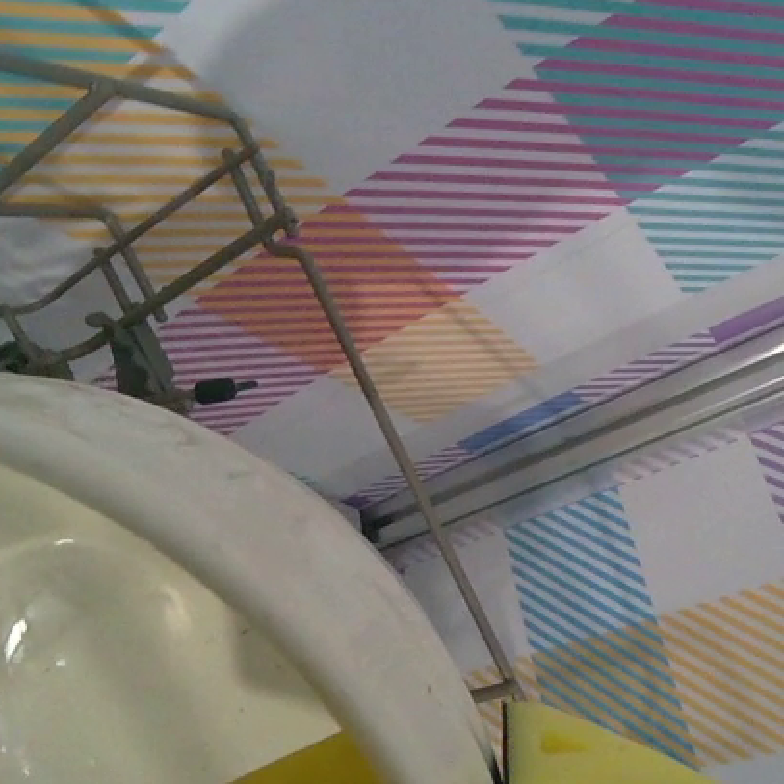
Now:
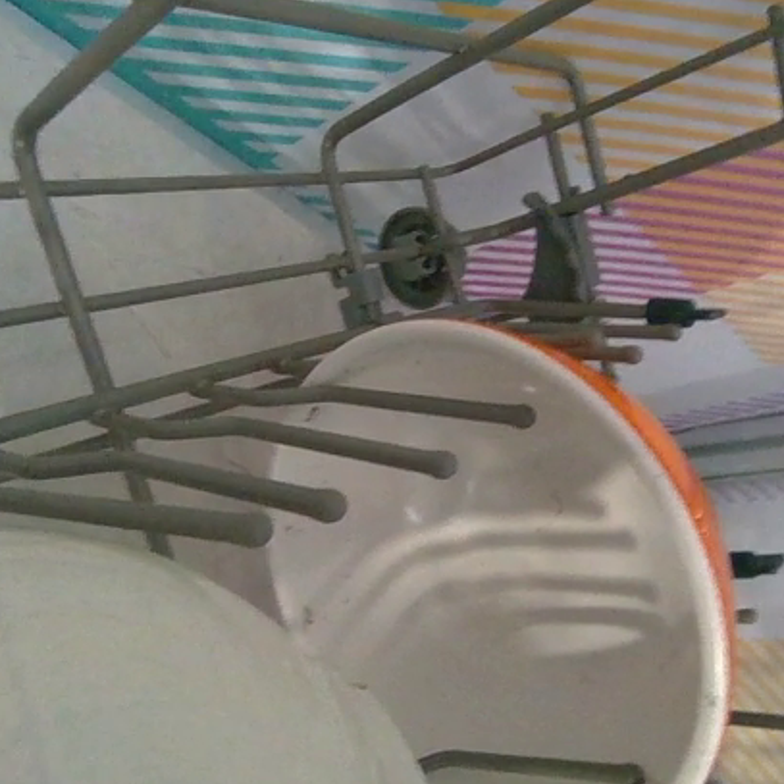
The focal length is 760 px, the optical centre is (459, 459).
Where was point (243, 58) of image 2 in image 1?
out of view
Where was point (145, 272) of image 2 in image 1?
out of view
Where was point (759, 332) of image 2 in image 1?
[396, 397]
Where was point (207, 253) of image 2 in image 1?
out of view
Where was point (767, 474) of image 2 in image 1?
[467, 519]
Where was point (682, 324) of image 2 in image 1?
[224, 396]
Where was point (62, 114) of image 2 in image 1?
out of view
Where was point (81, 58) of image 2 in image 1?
out of view
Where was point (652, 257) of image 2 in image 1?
[264, 349]
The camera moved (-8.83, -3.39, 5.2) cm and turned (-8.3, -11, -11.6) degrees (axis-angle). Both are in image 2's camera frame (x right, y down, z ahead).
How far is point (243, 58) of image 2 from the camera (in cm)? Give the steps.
Same point in image 1: out of view, so can't triangulate
Depth by eye ~ 23.1 cm
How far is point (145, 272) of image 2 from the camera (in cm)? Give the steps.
Same point in image 1: out of view, so can't triangulate
Depth by eye ~ 21.6 cm
